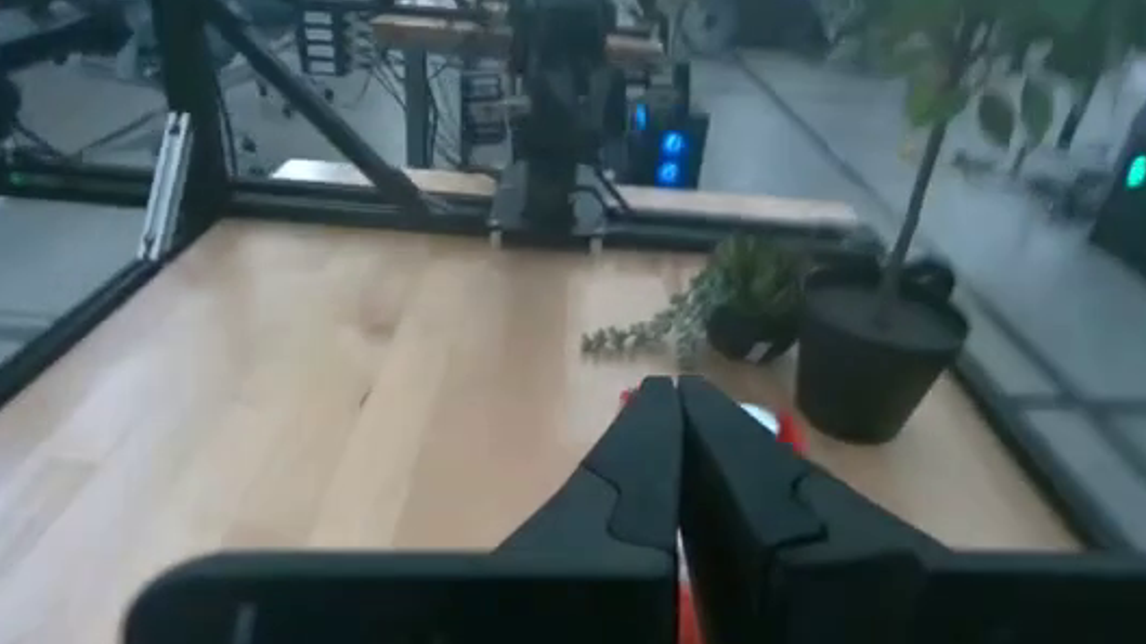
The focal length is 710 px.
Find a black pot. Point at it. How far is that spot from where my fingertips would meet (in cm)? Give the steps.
Where the fingertips would meet: pixel (669, 431), depth ≈ 10.9 cm
Black pot: pixel (874, 363), depth ≈ 47.1 cm
Forward = object depth − fingertip depth = 47.1 − 10.9 = 36.2 cm
Right of the fingertips ≈ 17.3 cm
Down from the fingertips ≈ 1.6 cm
Total distance = √(forward² + right² + down²) = √(36.2² + 17.3² + 1.6²) = 40.2 cm
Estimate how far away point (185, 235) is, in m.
0.69
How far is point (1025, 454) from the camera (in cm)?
50.7
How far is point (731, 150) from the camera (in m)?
3.92
